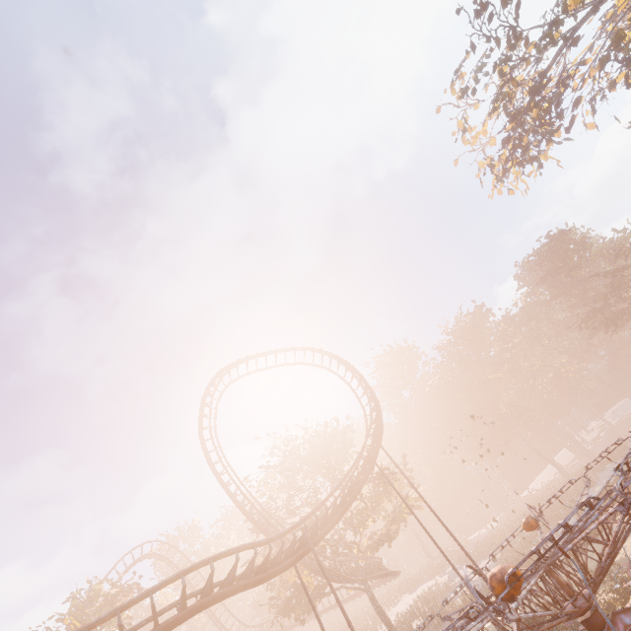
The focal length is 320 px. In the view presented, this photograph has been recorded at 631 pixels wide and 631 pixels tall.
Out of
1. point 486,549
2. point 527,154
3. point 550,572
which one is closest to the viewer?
point 550,572

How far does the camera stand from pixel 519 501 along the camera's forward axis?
3110 inches

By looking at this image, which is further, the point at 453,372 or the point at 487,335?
the point at 487,335

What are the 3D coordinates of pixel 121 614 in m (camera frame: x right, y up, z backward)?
(-14.97, -23.12, -24.38)

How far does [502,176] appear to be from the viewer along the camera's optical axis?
27.1m

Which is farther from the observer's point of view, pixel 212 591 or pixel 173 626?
pixel 212 591

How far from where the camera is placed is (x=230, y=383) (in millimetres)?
26672

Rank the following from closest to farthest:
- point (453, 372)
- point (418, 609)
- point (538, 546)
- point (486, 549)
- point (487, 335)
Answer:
point (538, 546) < point (418, 609) < point (486, 549) < point (453, 372) < point (487, 335)

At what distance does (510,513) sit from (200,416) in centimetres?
6507

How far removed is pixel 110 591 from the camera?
81.0 feet

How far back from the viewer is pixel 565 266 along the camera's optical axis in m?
51.3

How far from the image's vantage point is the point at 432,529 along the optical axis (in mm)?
74312

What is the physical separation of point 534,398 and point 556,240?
2877 cm

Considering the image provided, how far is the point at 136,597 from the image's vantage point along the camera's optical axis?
10641mm

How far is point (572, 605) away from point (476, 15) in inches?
1143

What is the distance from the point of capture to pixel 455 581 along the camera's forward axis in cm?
3641

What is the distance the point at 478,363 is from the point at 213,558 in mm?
67938

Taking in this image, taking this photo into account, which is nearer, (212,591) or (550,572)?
(550,572)

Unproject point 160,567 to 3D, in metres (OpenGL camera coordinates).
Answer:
(-30.16, -48.93, -61.28)

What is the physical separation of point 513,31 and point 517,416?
176ft

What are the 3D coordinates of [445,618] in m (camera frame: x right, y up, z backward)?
(4.36, -10.20, -10.62)

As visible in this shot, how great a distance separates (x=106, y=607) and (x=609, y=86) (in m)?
52.4

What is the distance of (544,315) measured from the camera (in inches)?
3000
